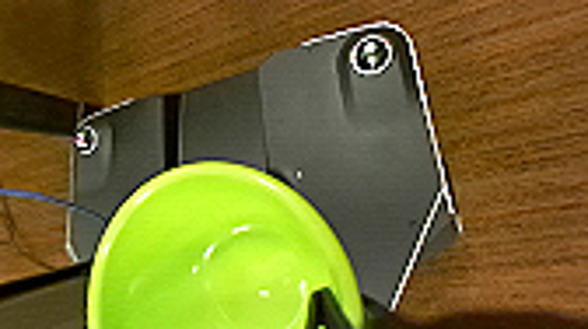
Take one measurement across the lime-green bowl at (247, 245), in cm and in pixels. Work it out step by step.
Actual size ~ 10.3 cm
Opposite edges: (99, 245), (341, 245)
Apparent size = 341 - 99 = 242 px
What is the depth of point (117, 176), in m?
0.579
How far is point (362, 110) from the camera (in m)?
0.431
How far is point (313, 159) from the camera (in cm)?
44.5
